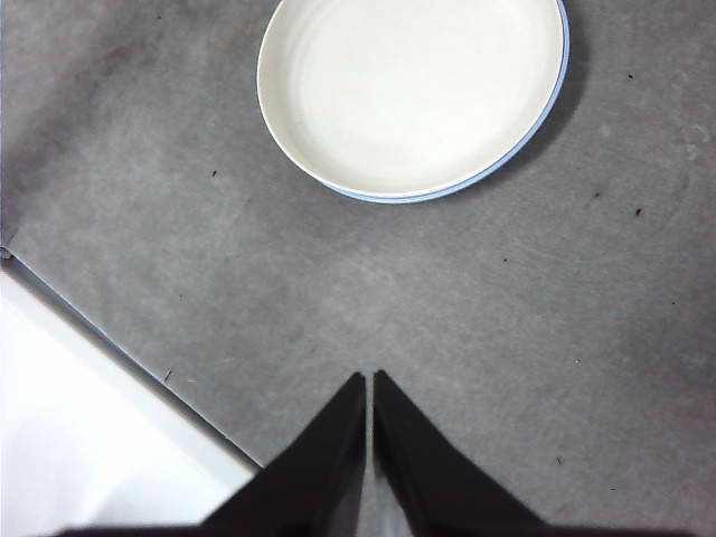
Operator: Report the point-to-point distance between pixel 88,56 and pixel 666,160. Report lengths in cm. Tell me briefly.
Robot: 49.2 centimetres
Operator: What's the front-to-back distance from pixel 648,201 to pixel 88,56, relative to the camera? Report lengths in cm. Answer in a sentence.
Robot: It's 18.6 centimetres deeper.
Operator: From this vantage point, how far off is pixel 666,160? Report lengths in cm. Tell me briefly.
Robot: Estimated at 29.4 centimetres.
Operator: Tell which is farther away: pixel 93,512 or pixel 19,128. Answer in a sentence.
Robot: Pixel 19,128 is more distant.
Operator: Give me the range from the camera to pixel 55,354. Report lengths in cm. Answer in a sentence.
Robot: I'd estimate 40.3 centimetres.
